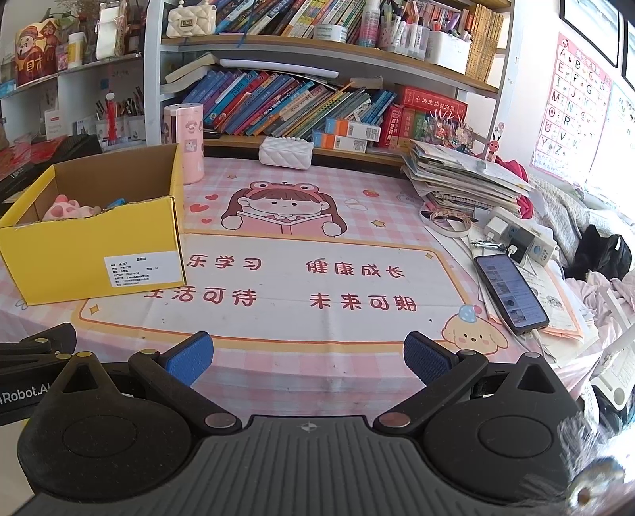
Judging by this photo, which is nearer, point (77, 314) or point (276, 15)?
point (77, 314)

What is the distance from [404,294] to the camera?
376 millimetres

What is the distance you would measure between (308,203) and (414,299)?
0.279 metres

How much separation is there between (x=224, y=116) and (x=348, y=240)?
0.548 m

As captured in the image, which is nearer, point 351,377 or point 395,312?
point 351,377

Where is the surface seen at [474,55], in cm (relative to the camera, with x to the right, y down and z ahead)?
(47.0, -58.5, 57.7)

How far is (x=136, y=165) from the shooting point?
1.337 ft

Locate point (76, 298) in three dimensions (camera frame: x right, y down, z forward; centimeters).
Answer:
(-28.4, 4.2, 28.2)

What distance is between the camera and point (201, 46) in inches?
24.63

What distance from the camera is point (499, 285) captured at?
0.387 metres

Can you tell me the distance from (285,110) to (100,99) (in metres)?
0.779

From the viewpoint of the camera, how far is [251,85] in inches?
27.11

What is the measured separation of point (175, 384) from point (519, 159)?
1.413 meters

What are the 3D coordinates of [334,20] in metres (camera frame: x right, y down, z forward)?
(0.071, -0.634, 0.574)

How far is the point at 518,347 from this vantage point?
0.310 metres

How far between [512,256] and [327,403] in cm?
44.6

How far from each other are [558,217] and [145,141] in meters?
1.522

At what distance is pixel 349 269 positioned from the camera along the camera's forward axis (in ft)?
1.324

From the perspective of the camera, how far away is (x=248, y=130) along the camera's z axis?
76.7cm

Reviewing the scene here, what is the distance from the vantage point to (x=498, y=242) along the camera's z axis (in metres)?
0.504

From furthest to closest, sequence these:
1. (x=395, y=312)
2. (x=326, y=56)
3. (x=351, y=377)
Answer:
1. (x=326, y=56)
2. (x=395, y=312)
3. (x=351, y=377)

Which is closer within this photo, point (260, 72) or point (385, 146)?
point (260, 72)

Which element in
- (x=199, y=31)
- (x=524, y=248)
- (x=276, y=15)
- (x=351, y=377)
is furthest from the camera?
(x=276, y=15)
